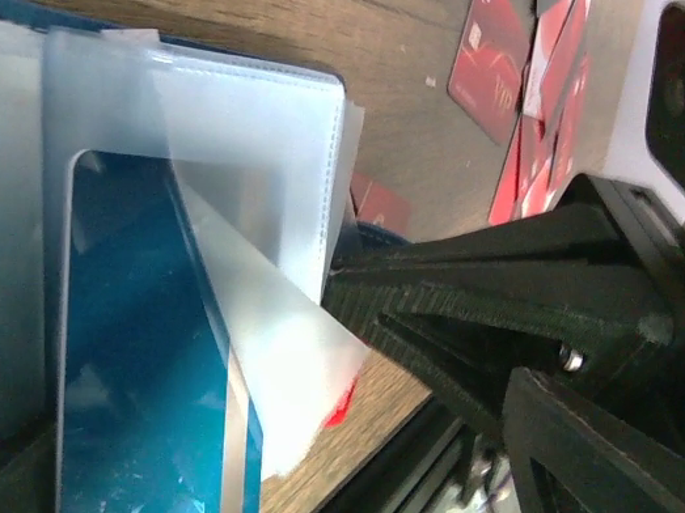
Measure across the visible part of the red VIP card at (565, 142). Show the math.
Real size: about 9.5 cm
Endpoints: (557, 190), (581, 60)
Apparent size = sqrt((581 - 557)^2 + (190 - 60)^2) = 132 px
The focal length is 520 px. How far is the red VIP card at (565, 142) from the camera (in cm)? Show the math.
Depth = focal length * real size / apparent size = 520 * 9.5 / 132 = 37.4 cm
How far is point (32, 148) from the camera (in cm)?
7.2
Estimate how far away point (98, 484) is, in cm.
7.3
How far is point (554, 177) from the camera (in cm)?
37.4
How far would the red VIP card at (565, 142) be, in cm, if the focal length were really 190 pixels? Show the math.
Depth = focal length * real size / apparent size = 190 * 9.5 / 132 = 13.7 cm
